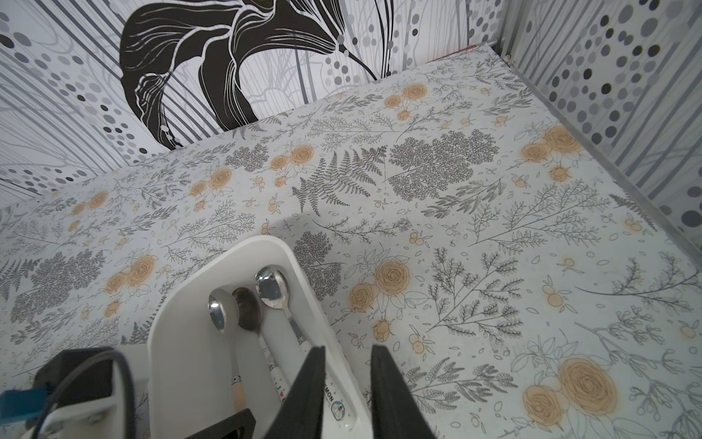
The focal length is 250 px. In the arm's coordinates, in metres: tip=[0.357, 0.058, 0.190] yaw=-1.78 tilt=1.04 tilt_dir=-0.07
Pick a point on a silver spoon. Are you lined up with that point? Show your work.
Silver spoon: pixel (271, 285)
Going straight down, the gripper lands at: (388, 376)
Offset right in the image ≈ -0.126 m
Offset up in the image ≈ 0.083 m
Image right, in the arm's axes = (cos(yaw), sin(yaw)) = (cos(-1.78), sin(-1.78)) = (-0.208, -0.978)
Image up, in the arm's axes = (-sin(yaw), cos(yaw)) = (0.978, -0.208)
Move = offset right × image right + offset up × image up = -0.126 × (-0.208, -0.978) + 0.083 × (0.978, -0.208) = (0.107, 0.106) m
Target = tip + move = (0.357, 0.058) + (0.107, 0.106) = (0.464, 0.164) m
Length of the move = √(0.107² + 0.106²) = 0.151 m
Lined up (within 0.02 m)? 0.151 ≥ 0.02, so no
